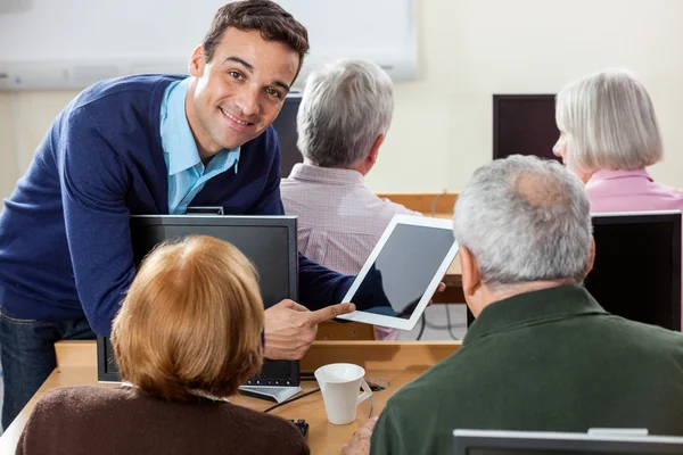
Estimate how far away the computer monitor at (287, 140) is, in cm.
307.6
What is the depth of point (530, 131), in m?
3.365
